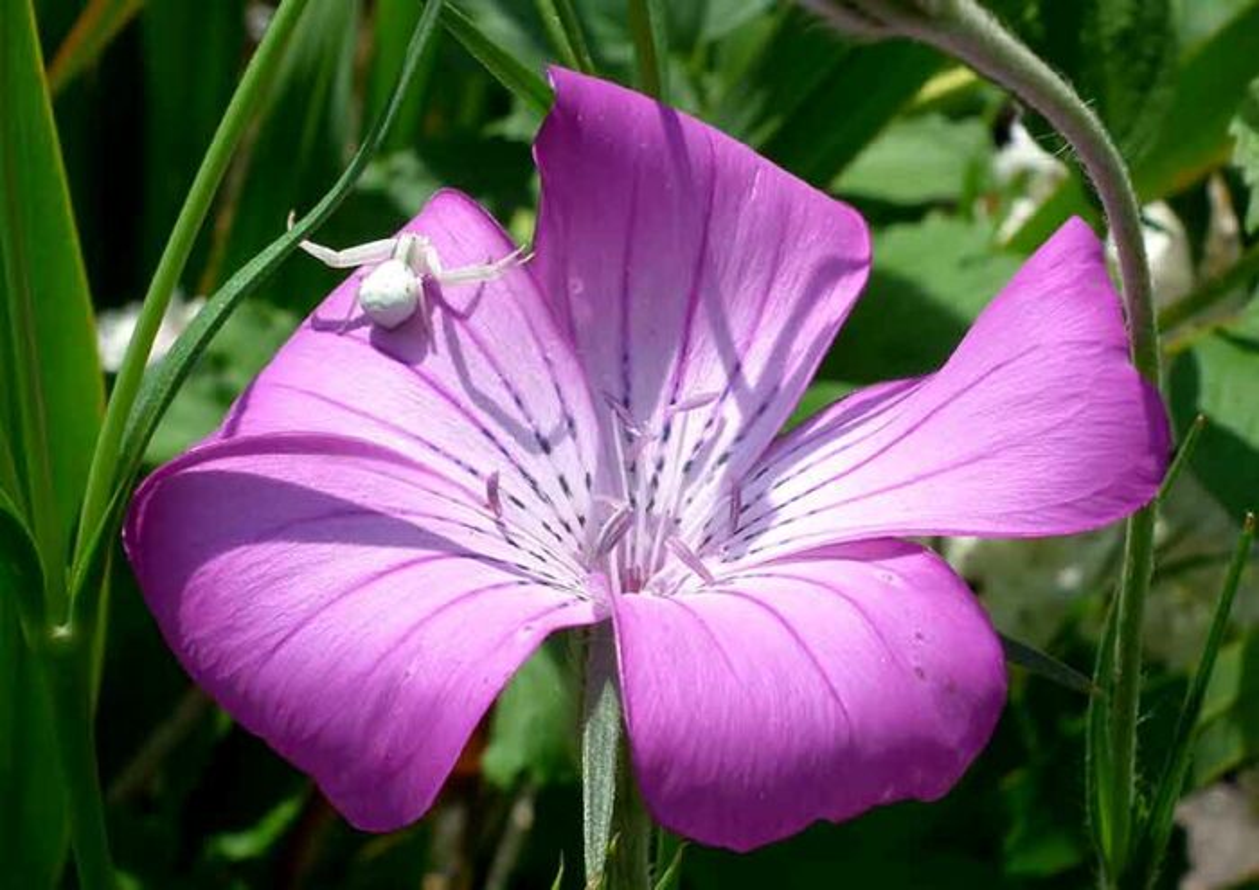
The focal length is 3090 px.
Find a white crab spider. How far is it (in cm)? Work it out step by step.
Position in the image: (403, 274)
Edge pixels: (303, 249), (527, 259)
Size in the image = √((527 − 303)² + (259 − 249)²) = 224 px
Real size ≈ 1.0 cm
Distance from the camera = focal length × real size ÷ size in the image = 3090 × 1.0 ÷ 224 = 13.8 cm
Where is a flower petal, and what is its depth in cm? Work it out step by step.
Position in the image: (339, 610)
Edge pixels: (155, 473), (479, 714)
Size in the image = √((479 − 155)² + (714 − 473)²) = 404 px
Real size ≈ 1.7 cm
Distance from the camera = focal length × real size ÷ size in the image = 3090 × 1.7 ÷ 404 = 13.0 cm
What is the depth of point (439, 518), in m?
0.137
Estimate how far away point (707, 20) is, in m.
0.197
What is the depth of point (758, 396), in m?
0.147
